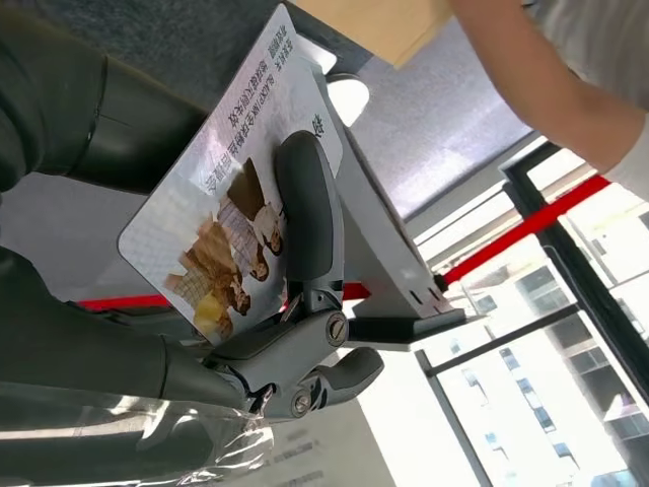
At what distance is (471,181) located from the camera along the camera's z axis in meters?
3.244

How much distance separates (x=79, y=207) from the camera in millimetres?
1683

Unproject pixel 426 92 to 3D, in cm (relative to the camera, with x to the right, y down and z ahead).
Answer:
(46.6, -69.5, 204.6)

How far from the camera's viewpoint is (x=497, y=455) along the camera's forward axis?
329.4 centimetres

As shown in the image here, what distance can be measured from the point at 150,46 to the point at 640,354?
3073mm

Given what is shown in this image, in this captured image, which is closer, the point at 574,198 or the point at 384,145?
the point at 574,198

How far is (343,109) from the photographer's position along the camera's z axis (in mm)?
1834

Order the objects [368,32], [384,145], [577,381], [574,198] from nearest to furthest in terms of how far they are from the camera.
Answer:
[368,32] → [574,198] → [384,145] → [577,381]

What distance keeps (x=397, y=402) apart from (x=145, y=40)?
9.272ft

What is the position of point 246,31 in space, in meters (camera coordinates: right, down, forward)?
(-0.235, -0.636, 1.306)

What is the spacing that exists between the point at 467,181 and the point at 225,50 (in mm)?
2348

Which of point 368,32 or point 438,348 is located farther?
point 438,348

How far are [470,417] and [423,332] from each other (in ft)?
9.284

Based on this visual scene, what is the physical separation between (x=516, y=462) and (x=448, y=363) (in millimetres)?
828

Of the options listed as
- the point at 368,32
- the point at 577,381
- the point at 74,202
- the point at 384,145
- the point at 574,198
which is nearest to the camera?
the point at 368,32

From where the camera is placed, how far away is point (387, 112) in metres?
2.047

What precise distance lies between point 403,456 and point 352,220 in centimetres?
226.1

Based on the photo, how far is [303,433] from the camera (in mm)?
3112

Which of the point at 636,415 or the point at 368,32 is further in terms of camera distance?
the point at 636,415

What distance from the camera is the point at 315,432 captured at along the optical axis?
3.050 m

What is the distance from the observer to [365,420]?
2.842 m

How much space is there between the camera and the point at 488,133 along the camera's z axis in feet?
8.845

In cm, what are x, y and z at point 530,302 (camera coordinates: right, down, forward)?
(153.8, 44.5, 333.3)
